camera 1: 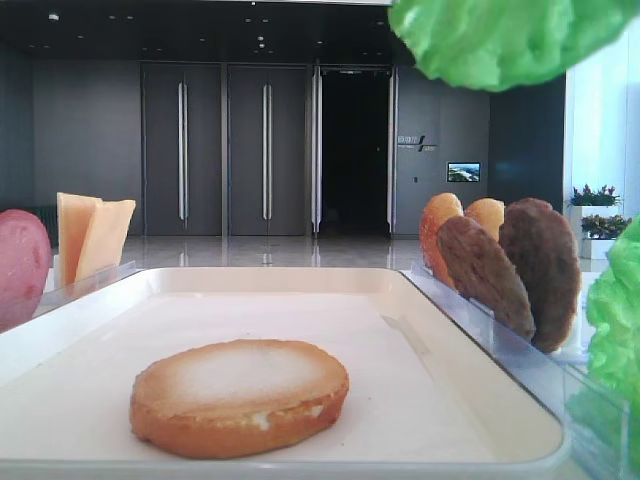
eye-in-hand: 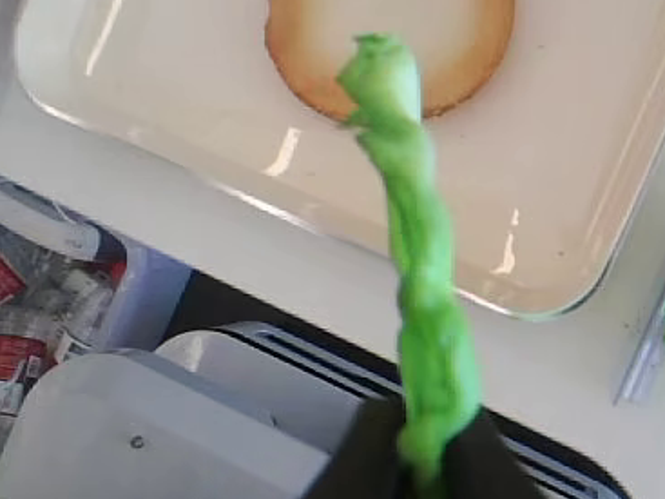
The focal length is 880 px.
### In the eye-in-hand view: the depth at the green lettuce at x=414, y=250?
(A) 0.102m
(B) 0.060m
(A)

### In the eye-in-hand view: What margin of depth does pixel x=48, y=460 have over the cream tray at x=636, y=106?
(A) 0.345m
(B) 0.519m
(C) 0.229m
(A)

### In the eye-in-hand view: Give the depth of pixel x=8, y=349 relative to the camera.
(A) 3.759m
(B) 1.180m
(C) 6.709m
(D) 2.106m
(B)

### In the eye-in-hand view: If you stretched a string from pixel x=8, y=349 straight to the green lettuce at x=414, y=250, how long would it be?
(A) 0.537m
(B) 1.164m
(B)

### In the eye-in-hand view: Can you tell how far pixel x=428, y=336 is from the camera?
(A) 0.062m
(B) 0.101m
(B)

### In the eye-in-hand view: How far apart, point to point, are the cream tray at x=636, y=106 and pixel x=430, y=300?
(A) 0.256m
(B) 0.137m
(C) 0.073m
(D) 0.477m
(A)

